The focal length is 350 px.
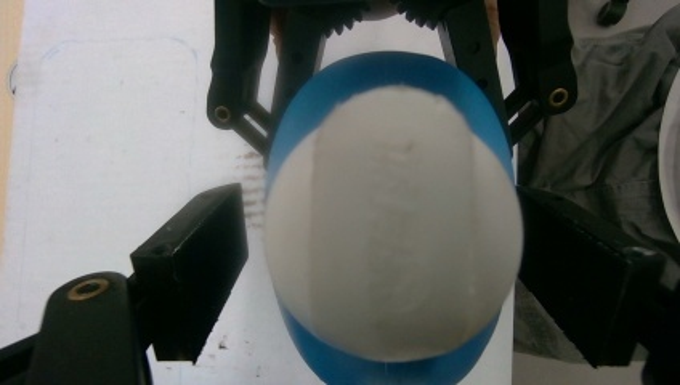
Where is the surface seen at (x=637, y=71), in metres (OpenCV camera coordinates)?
(0.309, -0.126, 0.359)

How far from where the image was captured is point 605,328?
7.4cm

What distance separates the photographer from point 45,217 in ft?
1.156

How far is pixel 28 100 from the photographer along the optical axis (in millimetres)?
363

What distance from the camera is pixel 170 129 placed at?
13.45 inches

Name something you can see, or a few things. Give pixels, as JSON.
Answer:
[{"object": "white cap", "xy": [393, 223]}]

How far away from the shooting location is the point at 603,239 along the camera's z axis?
7.3cm

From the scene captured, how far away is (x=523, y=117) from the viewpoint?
9.2cm

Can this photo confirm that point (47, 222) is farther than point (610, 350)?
Yes

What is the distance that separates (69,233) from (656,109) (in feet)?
2.007

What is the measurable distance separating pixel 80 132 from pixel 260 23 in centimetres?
36.1

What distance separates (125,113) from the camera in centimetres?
34.9

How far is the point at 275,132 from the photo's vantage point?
0.095 m

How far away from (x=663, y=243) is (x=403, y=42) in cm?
33.6

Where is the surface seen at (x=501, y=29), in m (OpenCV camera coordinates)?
(0.042, -0.043, 0.091)

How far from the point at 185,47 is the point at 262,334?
0.288 metres

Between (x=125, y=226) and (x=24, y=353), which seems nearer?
(x=24, y=353)

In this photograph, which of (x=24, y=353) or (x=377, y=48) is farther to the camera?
(x=377, y=48)
